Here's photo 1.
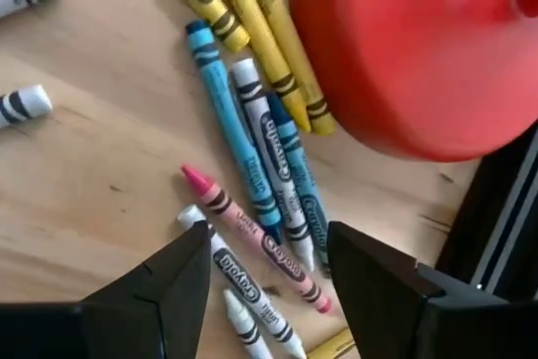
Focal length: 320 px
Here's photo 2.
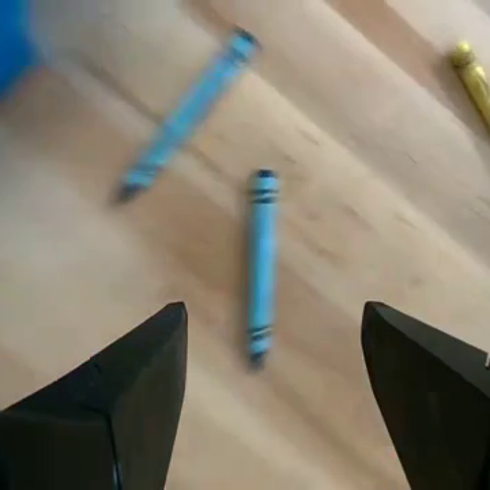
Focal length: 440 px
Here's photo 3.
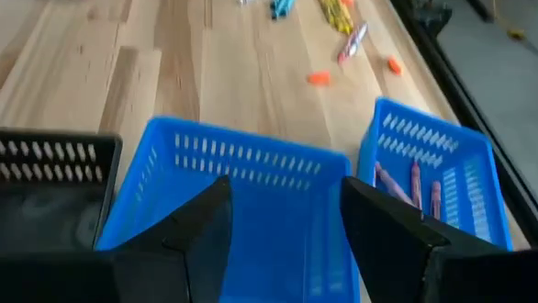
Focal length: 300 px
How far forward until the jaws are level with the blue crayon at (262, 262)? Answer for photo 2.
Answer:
3.5 in
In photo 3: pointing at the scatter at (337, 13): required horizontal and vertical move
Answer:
3.9 in to the right and 2.9 in up
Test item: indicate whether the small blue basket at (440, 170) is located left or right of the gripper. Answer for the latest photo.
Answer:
right
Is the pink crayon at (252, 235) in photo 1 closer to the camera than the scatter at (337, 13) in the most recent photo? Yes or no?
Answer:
yes
